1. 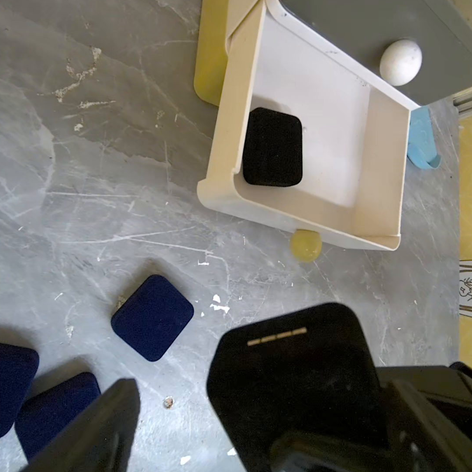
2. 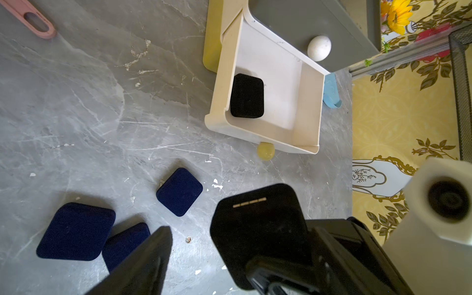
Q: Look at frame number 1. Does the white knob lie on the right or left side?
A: right
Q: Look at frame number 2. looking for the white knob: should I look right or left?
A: right
